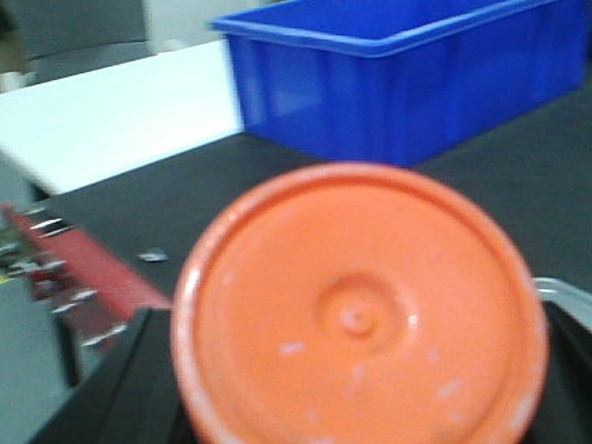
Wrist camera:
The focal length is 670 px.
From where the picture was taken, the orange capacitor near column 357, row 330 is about 9 cm away.
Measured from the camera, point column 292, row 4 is 94 cm away.
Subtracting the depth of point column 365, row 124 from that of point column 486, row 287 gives -69 cm.
